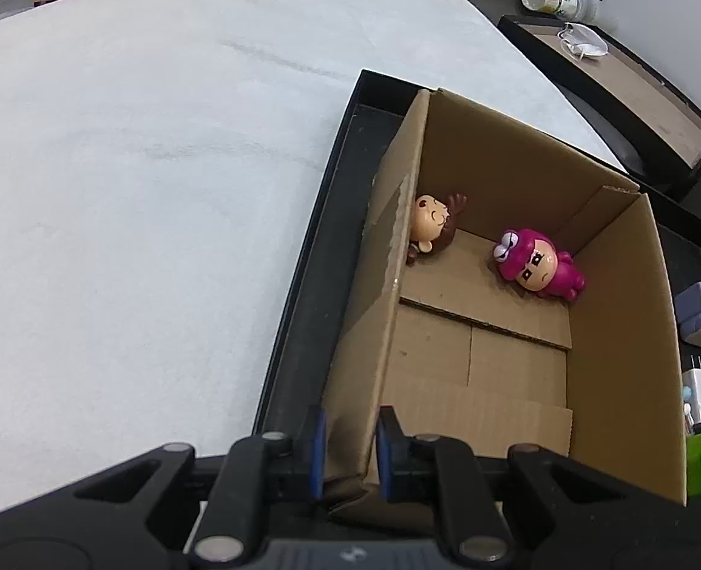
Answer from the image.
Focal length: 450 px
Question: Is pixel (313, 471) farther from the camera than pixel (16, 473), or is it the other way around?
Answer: Pixel (16, 473) is further.

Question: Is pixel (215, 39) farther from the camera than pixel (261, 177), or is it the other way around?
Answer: Pixel (215, 39) is further.

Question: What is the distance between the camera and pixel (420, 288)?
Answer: Depth: 25.4 cm.

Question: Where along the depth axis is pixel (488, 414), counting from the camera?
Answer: The camera is 22.1 cm from pixel (488, 414).

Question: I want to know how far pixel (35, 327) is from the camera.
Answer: About 20.1 cm.

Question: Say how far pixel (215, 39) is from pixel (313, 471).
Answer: Looks like 39.4 cm.

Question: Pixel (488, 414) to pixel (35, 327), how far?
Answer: I'd say 24.8 cm.

